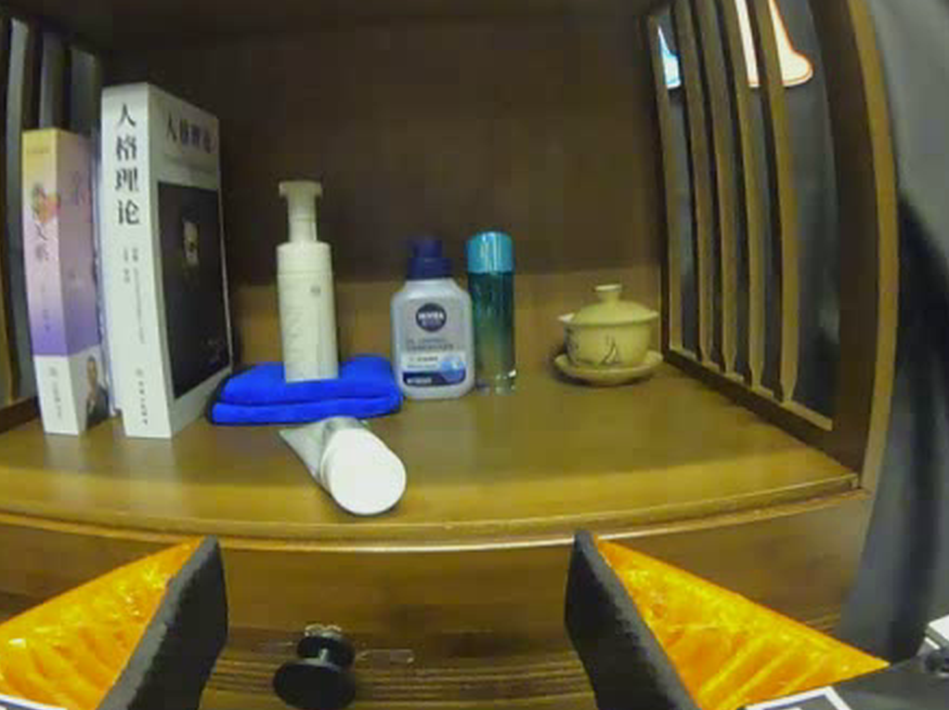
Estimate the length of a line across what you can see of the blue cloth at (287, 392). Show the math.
Real size ≈ 12.9 cm
Edges: (218, 398), (397, 383)
Size in pixels = √((397 − 218)² + (398 − 383)²) = 180 px
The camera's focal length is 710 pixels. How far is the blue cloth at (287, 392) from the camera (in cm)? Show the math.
Depth = focal length × real size / size in pixels = 710 × 12.9 / 180 = 50.9 cm
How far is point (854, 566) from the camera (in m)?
0.28
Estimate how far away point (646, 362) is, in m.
0.54
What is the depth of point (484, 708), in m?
0.29
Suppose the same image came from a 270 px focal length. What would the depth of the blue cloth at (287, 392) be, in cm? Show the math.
Depth = focal length × real size / size in pixels = 270 × 12.9 / 180 = 19.4 cm
